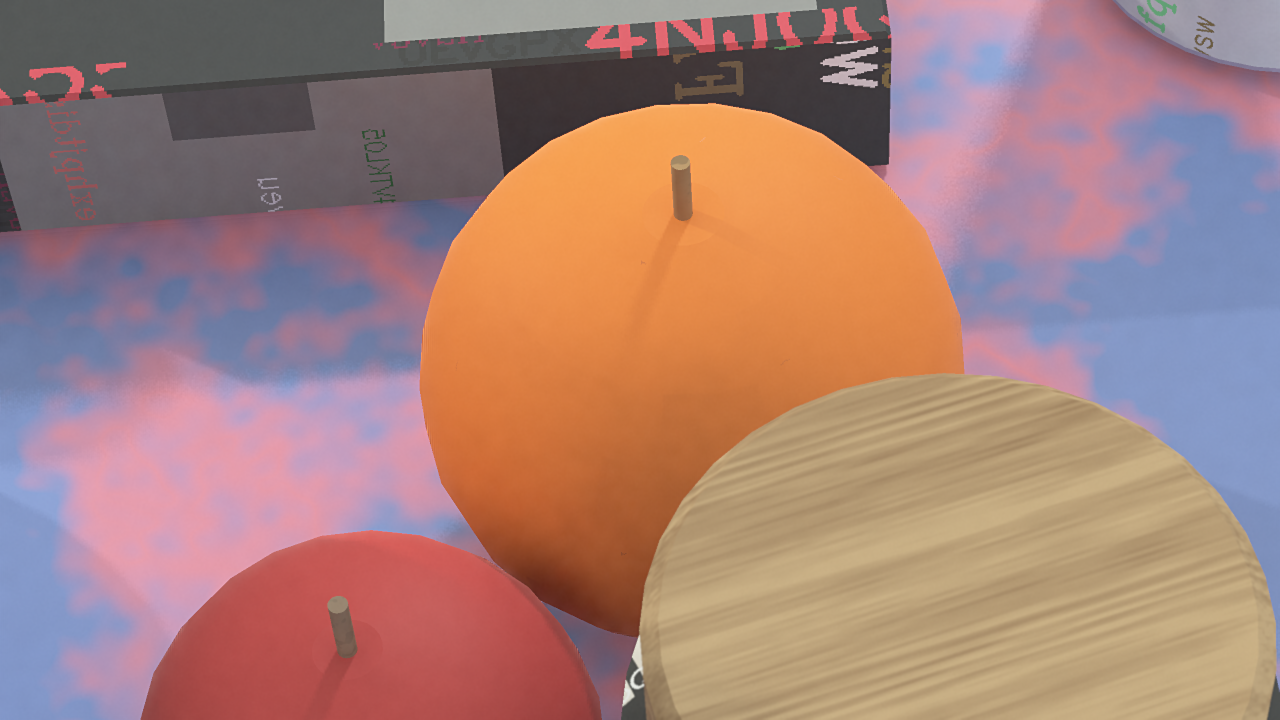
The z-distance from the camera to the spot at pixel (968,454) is 352mm.
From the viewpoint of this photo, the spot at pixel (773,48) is 505mm away.
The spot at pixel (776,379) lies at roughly 427mm from the camera.
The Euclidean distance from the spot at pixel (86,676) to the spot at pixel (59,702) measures 5mm.
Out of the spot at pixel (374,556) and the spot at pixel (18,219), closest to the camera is the spot at pixel (374,556).
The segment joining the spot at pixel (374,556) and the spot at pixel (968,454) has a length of 101mm.
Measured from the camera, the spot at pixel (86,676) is 478mm away.
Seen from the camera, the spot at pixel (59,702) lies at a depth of 476mm.
